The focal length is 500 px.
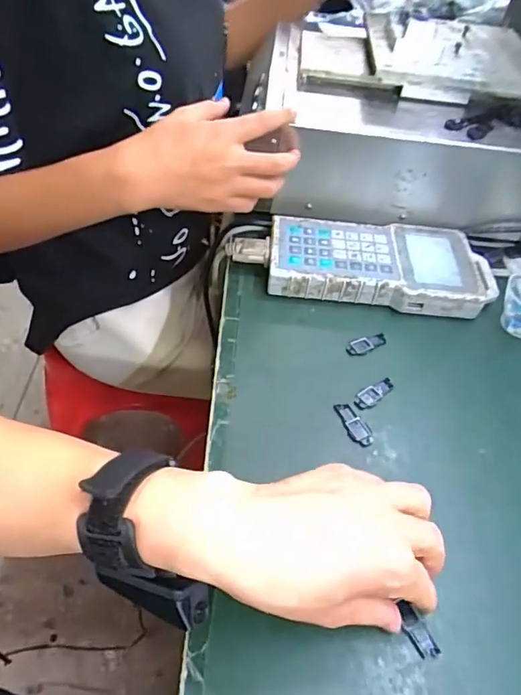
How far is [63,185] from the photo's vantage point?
1.389 ft

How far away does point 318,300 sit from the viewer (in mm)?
479

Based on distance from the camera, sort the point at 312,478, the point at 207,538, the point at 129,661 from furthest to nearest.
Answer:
the point at 129,661, the point at 312,478, the point at 207,538

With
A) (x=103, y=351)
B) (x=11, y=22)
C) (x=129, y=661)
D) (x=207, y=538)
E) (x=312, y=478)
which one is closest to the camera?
(x=207, y=538)

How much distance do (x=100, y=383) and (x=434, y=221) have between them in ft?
1.690

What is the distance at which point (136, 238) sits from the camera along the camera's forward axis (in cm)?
60.2

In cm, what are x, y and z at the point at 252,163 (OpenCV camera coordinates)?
(-0.7, -16.1, 43.7)

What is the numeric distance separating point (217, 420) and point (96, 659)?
2.403 ft

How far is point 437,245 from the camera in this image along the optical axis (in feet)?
1.662

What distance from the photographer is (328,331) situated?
1.492ft

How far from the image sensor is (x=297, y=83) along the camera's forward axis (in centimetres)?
52.7

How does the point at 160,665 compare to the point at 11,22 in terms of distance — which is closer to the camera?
the point at 11,22

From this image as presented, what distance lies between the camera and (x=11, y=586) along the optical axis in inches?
36.89

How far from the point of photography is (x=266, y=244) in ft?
1.609

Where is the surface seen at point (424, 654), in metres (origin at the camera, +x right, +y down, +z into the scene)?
(0.096, 0.180, 0.294)

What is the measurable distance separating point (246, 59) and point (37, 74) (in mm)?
399

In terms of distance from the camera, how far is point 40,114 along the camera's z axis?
18.74 inches

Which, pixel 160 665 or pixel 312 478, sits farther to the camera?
pixel 160 665

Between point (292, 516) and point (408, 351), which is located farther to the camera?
point (408, 351)

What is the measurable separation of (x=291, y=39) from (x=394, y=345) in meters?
0.397

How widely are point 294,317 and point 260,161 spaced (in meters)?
0.141

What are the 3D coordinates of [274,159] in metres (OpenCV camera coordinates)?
(0.012, -0.166, 0.443)

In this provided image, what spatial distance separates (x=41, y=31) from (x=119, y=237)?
0.734 ft
